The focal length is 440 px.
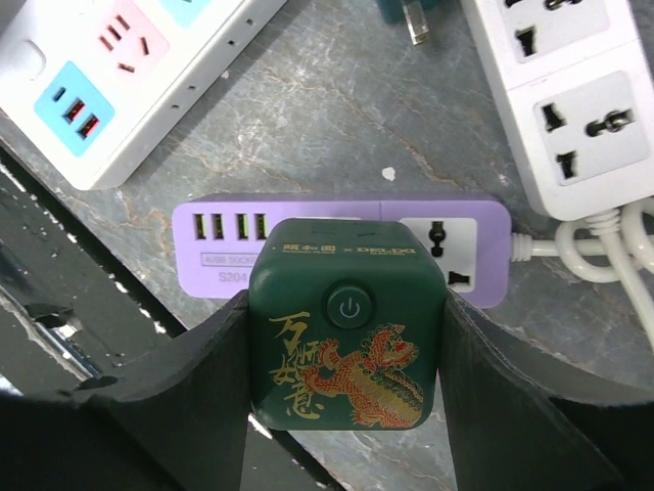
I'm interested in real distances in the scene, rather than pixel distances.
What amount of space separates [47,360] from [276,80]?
22.9 centimetres

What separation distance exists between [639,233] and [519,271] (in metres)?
0.06

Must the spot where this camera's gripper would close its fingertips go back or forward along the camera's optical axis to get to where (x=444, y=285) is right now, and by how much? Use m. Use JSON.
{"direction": "back", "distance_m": 0.023}

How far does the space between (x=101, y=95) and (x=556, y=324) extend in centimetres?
24.9

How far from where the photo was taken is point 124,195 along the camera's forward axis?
0.847 feet

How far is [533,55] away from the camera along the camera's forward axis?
16.3cm

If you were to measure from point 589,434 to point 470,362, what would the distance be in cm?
4.6

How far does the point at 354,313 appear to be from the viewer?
0.12m

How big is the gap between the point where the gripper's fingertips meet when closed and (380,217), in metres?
0.06

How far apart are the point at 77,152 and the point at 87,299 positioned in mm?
98

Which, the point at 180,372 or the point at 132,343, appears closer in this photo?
the point at 180,372

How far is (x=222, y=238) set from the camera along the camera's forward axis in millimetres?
217

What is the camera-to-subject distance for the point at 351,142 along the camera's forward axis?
0.22 m

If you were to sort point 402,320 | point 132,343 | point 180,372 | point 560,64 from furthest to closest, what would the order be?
point 132,343
point 560,64
point 402,320
point 180,372

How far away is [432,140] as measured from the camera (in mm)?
212

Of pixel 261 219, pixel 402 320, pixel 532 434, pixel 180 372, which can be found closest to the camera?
pixel 532 434

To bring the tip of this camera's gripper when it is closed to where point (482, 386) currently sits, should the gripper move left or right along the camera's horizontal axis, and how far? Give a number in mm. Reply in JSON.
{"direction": "right", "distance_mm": 23}

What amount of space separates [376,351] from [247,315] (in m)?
0.04

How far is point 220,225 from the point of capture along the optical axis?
21.7cm

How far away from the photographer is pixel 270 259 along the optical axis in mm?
127

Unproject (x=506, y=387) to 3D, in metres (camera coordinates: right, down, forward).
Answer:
(0.030, 0.024, 0.072)

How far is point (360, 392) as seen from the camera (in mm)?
130

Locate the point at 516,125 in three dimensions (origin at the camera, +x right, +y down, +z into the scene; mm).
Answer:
(74, -47, 168)

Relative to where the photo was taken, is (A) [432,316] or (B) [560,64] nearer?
(A) [432,316]

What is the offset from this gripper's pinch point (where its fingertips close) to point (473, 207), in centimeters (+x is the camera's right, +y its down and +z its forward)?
(5.5, -3.4, 3.6)

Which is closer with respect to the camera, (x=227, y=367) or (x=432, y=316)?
(x=227, y=367)

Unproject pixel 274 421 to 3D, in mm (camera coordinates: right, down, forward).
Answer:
(-15, 52, 131)
